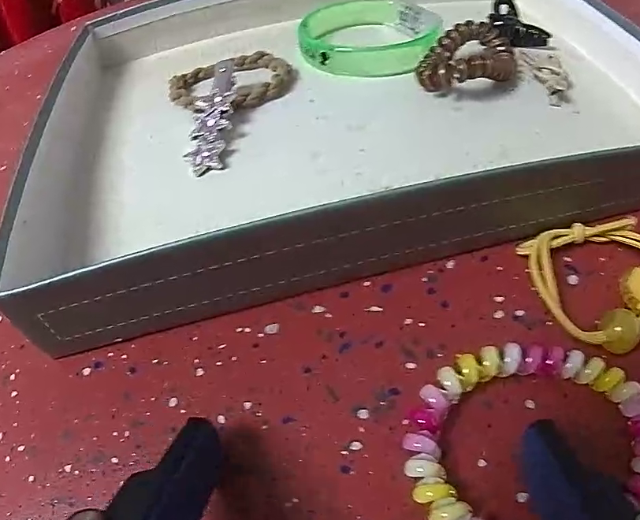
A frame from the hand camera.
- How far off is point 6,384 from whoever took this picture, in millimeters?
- Looks like 142 mm.
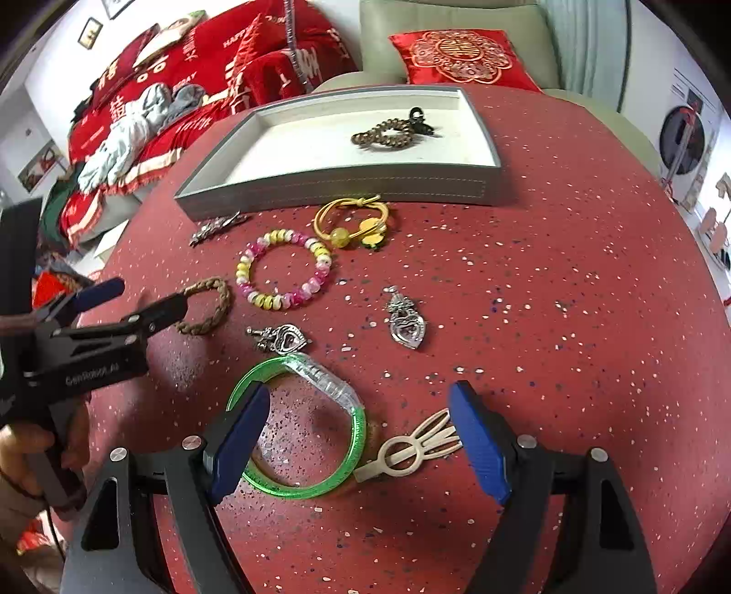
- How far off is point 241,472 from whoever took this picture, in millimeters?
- Looks like 77 mm.
